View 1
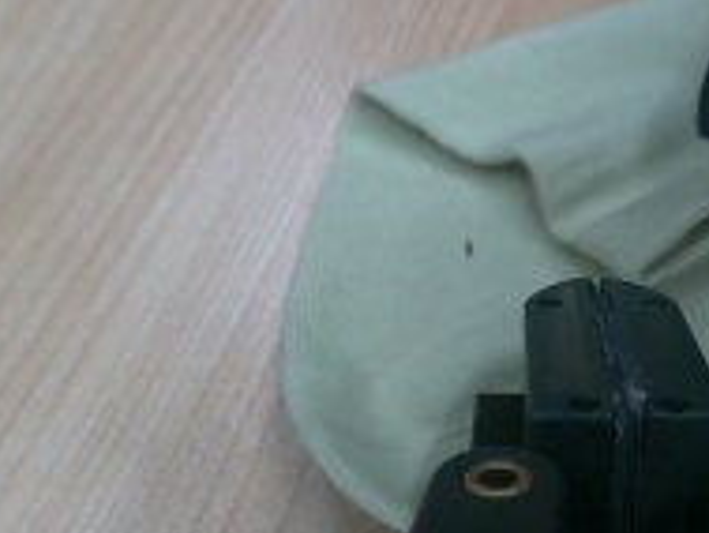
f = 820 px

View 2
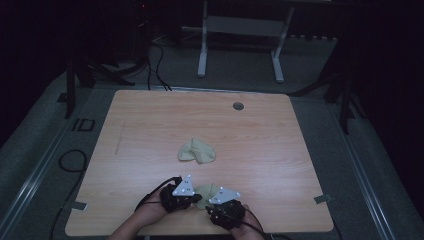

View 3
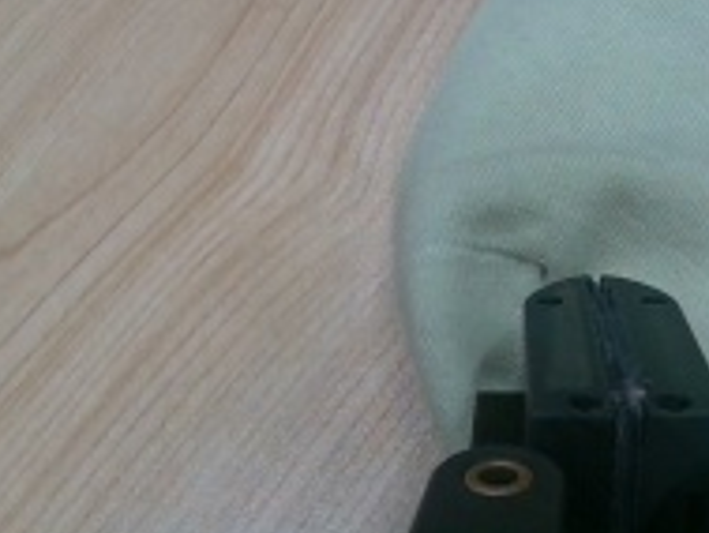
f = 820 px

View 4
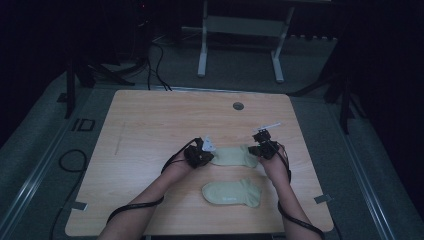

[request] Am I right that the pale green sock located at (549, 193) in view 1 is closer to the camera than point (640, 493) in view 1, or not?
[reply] no
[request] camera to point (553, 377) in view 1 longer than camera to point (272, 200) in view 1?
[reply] no
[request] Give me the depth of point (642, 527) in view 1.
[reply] about 7.2 centimetres
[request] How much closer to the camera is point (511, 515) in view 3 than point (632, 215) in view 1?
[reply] 7.1 centimetres
